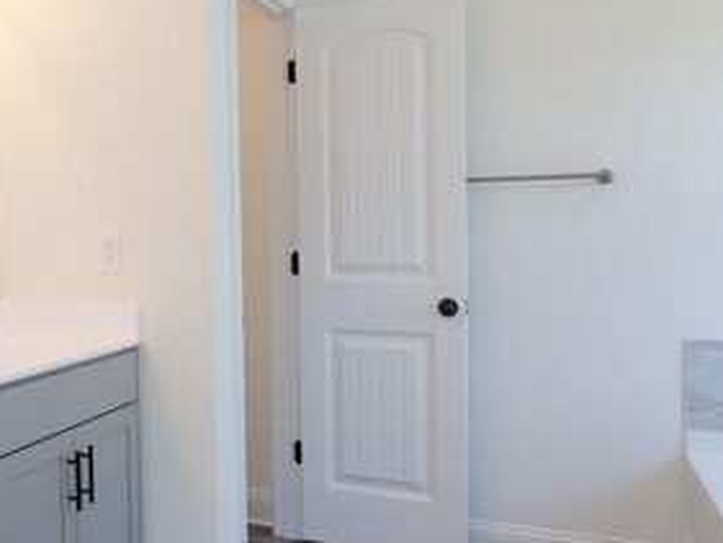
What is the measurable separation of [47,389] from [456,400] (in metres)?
1.47

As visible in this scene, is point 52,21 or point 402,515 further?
point 402,515

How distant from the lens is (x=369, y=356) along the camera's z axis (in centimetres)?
275

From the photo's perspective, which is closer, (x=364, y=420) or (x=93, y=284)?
(x=93, y=284)

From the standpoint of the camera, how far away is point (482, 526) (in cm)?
285

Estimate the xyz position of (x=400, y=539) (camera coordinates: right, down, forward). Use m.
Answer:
(0.11, 0.95, 2.76)

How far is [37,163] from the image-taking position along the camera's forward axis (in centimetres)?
211

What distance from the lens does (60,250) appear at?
2.11 metres

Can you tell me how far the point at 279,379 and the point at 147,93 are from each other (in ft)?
4.19

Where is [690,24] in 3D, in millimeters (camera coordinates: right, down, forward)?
(989, -783, 2629)

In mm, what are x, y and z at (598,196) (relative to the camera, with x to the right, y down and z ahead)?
(741, -252, 2710)

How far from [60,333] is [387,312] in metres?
1.15

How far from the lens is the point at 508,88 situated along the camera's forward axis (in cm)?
274

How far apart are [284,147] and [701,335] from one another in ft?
4.88

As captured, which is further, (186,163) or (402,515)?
(402,515)

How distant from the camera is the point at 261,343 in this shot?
119 inches

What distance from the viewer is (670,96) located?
2653 mm

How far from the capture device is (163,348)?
2073mm

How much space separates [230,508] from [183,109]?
3.79 feet

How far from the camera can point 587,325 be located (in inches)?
108

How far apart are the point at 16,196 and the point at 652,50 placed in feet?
6.84
